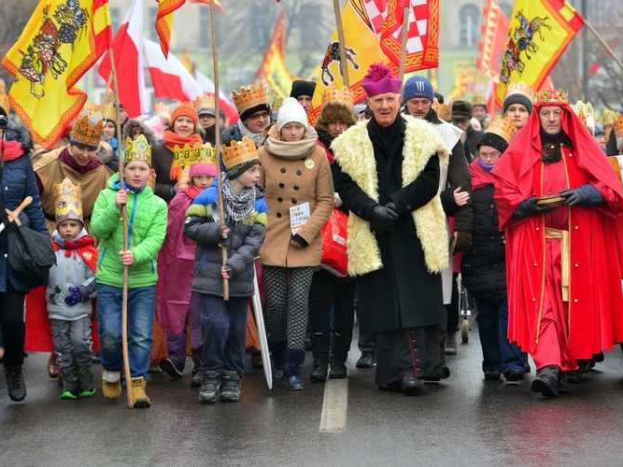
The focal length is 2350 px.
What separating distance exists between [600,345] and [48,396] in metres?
3.83

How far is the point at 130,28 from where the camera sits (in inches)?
1029

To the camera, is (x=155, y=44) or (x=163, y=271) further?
(x=155, y=44)

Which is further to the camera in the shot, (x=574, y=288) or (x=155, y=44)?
(x=155, y=44)

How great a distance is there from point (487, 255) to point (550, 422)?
3.45 m

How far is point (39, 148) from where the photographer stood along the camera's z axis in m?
21.3

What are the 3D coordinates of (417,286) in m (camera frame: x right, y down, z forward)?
(0.73, 0.36, 16.21)

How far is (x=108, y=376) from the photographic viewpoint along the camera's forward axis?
15.7 m

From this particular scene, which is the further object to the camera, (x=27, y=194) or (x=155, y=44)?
(x=155, y=44)

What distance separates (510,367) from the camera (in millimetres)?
16689

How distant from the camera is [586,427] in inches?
540

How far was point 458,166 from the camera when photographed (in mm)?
17219

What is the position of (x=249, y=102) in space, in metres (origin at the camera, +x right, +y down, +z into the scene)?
(-0.49, -1.04, 18.64)

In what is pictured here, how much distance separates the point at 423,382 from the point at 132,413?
2.83 m

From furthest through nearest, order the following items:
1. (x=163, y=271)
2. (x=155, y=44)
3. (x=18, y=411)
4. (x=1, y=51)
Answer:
(x=1, y=51)
(x=155, y=44)
(x=163, y=271)
(x=18, y=411)

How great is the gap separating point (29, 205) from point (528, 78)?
8314 mm

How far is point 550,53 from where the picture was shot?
23.1 m

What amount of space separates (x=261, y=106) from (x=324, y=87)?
220cm

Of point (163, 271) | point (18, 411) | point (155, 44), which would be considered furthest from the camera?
point (155, 44)

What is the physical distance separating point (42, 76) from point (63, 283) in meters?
2.11

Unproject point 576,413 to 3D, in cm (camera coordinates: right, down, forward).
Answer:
(164, 111, 1452)

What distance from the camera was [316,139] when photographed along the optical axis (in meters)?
16.6

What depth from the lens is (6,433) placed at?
13.9m
